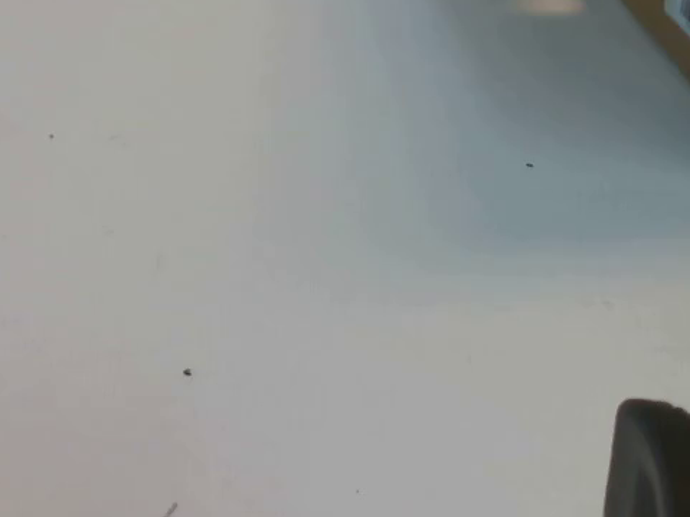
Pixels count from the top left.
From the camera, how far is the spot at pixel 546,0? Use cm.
48.3 cm.
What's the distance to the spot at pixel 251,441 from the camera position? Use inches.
10.1 in.
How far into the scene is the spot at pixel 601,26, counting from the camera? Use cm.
45.8 cm.
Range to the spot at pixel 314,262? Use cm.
31.9 cm.
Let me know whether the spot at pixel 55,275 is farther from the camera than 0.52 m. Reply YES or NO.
NO.
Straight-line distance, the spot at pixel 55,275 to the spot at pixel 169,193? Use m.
0.059 m.
